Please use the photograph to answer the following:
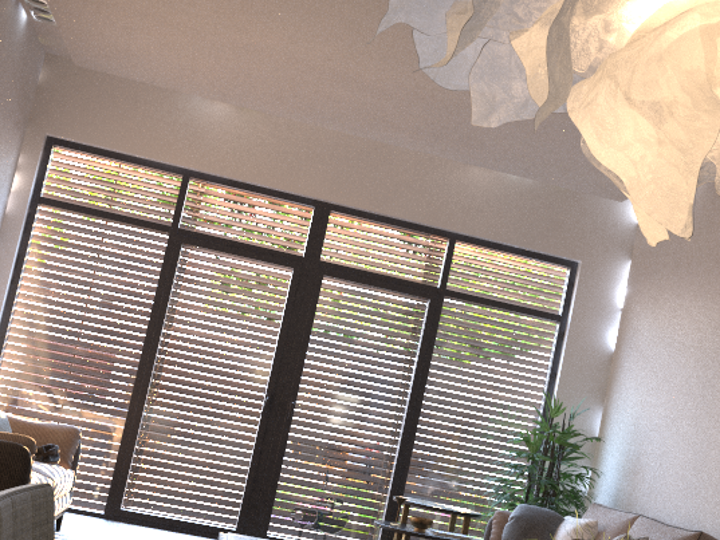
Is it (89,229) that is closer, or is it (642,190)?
(642,190)

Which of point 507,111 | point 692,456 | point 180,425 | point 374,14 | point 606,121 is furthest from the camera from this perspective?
point 180,425

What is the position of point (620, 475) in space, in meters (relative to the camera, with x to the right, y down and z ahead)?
(2.07, 1.64, 9.29)

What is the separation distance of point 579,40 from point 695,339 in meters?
6.95

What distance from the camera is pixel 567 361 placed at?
33.2 feet

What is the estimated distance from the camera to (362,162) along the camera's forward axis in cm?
1010

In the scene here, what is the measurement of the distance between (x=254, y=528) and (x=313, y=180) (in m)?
2.92

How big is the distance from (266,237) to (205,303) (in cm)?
74

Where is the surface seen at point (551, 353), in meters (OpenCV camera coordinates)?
(1.68, 0.73, 10.28)

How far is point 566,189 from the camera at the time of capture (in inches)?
405

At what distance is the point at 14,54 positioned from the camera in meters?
8.86

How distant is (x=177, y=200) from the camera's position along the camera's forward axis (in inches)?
394

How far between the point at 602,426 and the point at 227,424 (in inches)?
125

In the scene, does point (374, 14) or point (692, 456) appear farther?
point (692, 456)

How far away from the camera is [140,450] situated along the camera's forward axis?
982cm

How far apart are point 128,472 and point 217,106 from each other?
307cm

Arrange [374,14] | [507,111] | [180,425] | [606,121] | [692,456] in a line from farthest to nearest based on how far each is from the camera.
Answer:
[180,425], [692,456], [374,14], [507,111], [606,121]

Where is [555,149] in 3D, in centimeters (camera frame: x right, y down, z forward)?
(146, -90, 878)

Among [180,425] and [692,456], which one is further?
[180,425]

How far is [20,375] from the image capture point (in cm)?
978

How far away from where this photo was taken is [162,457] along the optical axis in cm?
983

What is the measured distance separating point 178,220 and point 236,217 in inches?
18.6

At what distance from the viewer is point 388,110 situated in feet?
28.8
